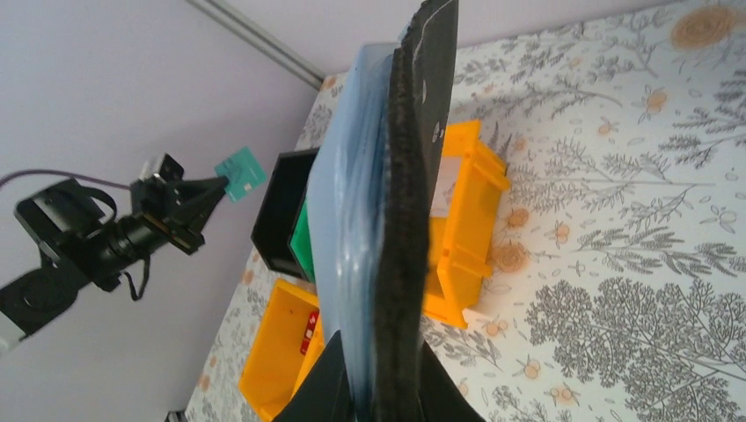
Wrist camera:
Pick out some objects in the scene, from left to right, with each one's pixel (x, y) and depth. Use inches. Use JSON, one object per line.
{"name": "yellow plastic bin", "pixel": [276, 366], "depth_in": 18.8}
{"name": "black plastic bin", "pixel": [283, 200], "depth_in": 23.5}
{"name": "green object", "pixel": [300, 243], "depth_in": 19.0}
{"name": "yellow plastic bin", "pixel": [459, 248], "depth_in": 12.5}

